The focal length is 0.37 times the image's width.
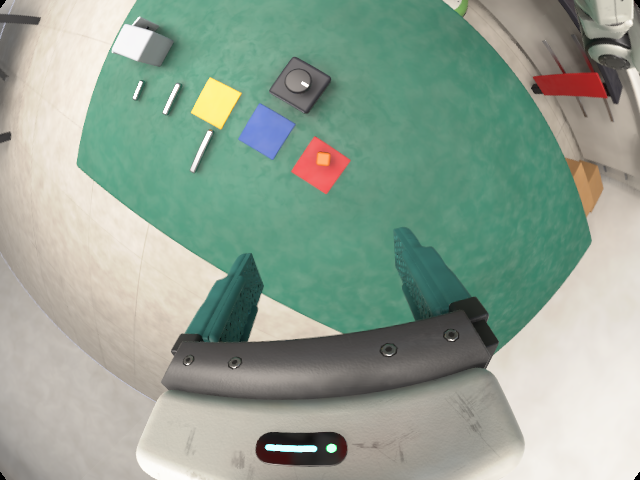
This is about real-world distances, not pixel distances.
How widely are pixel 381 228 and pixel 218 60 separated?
58.9 centimetres

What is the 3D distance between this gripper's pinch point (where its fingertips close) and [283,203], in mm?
441

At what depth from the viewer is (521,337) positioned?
1.340 metres

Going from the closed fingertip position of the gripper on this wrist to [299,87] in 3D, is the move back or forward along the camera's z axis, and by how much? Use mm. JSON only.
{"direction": "forward", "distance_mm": 244}

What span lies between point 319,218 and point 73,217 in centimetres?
249.0

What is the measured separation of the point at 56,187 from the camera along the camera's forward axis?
124.8 cm

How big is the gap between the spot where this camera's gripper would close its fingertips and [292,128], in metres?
0.431

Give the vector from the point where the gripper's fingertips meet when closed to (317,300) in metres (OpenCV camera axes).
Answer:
(-0.010, 0.169, 0.549)

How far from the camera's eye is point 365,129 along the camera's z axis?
491mm

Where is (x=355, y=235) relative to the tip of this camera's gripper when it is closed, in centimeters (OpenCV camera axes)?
(8.8, -2.4, 45.3)

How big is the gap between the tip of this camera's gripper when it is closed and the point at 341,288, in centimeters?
54.6

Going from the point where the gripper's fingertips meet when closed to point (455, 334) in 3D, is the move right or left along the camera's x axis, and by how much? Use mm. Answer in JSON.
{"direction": "right", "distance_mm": 33}

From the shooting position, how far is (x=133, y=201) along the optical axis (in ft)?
1.862

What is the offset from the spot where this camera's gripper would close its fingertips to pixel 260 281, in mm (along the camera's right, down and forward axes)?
(-43, 15, 3)

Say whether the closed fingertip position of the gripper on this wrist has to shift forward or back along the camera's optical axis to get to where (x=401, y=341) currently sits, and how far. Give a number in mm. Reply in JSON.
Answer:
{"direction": "back", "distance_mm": 96}

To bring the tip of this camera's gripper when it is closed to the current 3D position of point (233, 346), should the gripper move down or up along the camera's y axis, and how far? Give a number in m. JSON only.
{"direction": "down", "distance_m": 0.020}

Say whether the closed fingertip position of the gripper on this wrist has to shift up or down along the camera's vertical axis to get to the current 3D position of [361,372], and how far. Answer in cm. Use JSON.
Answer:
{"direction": "down", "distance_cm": 1.9}

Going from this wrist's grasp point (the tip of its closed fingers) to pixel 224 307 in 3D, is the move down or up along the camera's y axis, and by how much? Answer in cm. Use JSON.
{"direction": "down", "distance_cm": 1.9}

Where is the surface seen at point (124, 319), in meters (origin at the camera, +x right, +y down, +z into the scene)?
(-2.175, 0.884, 1.915)

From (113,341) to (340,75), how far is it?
3778 mm
